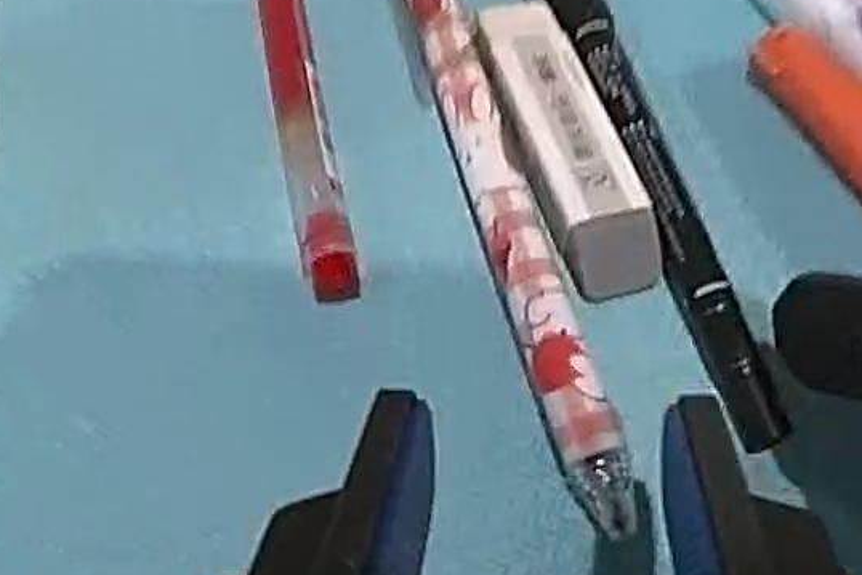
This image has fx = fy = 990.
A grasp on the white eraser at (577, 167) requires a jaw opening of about two centimetres.
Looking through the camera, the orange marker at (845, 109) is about twenty centimetres away.
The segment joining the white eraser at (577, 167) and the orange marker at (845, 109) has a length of six centimetres.
